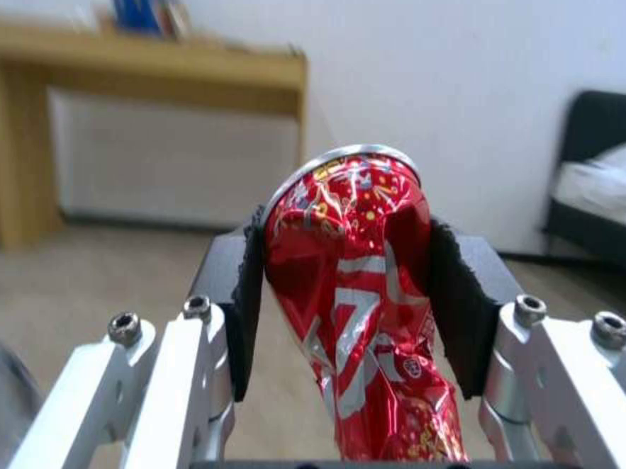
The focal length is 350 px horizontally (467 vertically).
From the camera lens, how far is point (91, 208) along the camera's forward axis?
2.11 m

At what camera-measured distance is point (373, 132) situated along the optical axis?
212.6 centimetres

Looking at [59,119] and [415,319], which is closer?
[415,319]

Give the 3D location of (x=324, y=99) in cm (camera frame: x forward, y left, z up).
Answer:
(207.9, -6.7, 60.7)

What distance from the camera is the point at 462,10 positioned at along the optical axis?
6.639 ft

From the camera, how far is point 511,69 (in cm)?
210.3

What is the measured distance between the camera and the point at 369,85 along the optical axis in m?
2.08

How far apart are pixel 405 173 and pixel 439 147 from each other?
7.312 ft

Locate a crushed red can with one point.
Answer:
[358, 293]

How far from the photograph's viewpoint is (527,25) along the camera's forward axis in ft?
6.75

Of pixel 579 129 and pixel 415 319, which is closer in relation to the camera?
pixel 415 319

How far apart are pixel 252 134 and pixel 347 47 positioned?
678mm

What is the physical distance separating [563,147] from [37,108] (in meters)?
3.08

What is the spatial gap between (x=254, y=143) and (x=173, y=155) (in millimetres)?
492

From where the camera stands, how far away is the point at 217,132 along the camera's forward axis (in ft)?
6.74

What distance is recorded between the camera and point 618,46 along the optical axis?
2.10 meters

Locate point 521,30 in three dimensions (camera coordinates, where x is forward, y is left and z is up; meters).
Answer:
(2.064, -1.242, 0.912)

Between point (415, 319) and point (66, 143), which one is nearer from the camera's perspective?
point (415, 319)
